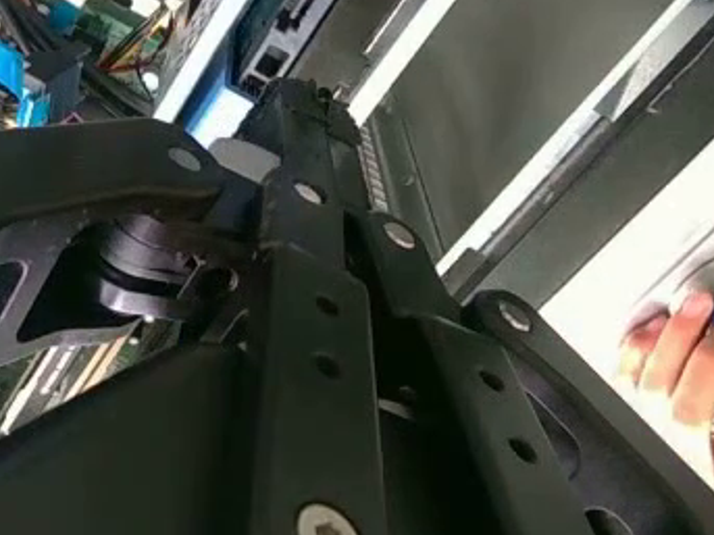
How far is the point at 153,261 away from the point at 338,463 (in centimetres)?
4.6

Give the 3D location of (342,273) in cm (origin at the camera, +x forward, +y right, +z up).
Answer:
(10.1, -0.2, -0.1)

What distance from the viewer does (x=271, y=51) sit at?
0.19 m

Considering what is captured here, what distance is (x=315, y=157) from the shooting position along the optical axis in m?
0.14

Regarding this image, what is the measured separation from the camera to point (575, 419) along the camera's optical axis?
0.372ft

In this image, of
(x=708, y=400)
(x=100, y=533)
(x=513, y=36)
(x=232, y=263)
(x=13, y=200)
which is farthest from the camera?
(x=708, y=400)

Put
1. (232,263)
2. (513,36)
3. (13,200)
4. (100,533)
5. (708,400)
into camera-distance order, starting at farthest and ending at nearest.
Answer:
(708,400), (513,36), (232,263), (13,200), (100,533)

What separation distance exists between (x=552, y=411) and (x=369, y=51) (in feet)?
0.35

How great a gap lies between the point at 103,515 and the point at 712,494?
0.246ft

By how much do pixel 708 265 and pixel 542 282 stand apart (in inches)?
10.74

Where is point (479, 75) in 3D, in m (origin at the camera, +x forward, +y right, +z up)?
(0.291, 0.042, 0.067)

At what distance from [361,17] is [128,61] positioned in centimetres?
12.1

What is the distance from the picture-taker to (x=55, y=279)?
103 mm

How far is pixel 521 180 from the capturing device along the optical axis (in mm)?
202

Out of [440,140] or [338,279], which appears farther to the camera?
[440,140]

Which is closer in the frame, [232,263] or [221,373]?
[221,373]

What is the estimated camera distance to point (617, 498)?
10.9 centimetres

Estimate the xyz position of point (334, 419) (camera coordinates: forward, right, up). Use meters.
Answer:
(0.078, -0.002, -0.014)

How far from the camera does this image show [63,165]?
9.4cm

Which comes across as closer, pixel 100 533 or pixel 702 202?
pixel 100 533

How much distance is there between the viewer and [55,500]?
0.06 m

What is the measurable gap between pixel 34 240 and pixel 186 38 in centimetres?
15.0

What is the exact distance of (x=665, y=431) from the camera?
44.3cm
